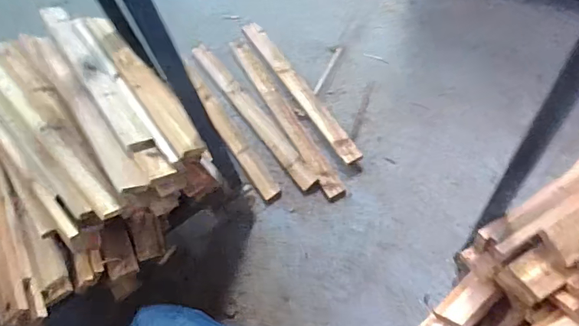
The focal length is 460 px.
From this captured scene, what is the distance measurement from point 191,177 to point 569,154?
37.65 inches

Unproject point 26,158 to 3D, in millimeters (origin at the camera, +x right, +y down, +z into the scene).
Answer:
(-505, -8, 879)

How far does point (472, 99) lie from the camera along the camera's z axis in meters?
1.29

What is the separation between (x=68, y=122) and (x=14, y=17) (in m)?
1.04

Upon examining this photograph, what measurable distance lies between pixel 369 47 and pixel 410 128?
32.3 cm

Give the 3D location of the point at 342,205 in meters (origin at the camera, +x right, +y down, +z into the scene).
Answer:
(0.139, 0.111, 1.195)

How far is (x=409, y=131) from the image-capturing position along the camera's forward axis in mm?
1267

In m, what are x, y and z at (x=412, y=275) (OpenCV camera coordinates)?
(0.294, 0.270, 1.097)

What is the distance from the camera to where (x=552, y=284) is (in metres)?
0.67

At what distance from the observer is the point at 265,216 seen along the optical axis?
119.6cm

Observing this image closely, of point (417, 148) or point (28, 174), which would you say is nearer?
point (28, 174)

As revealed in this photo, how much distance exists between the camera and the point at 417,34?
143.8 centimetres

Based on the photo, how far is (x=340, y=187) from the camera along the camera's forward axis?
1.21m

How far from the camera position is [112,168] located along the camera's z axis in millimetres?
816

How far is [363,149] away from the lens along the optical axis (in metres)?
1.24

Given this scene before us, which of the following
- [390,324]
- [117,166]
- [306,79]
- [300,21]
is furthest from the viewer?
[300,21]

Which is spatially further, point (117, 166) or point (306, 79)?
point (306, 79)

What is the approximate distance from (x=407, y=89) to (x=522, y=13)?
1.416 feet

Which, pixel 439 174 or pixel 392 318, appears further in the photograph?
pixel 439 174

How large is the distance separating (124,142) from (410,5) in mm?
1068

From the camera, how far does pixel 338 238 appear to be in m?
1.15

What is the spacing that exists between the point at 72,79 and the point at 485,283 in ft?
2.88

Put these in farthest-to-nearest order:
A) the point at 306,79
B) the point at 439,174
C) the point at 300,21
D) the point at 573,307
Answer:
the point at 300,21, the point at 306,79, the point at 439,174, the point at 573,307
